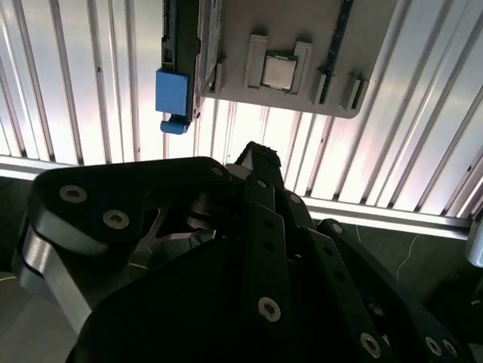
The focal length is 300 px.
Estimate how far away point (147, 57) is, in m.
0.337
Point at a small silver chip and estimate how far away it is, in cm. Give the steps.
Position in the image: (279, 72)
Edges: (275, 88), (282, 57)
Size in pixels = √((282 - 275)² + (88 - 57)²) = 32 px
Real size ≈ 3.2 cm
Depth = focal length · real size / size in pixels = 300 · 3.2 / 32 = 30.0 cm
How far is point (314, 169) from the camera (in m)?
0.402
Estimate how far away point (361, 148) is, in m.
0.382
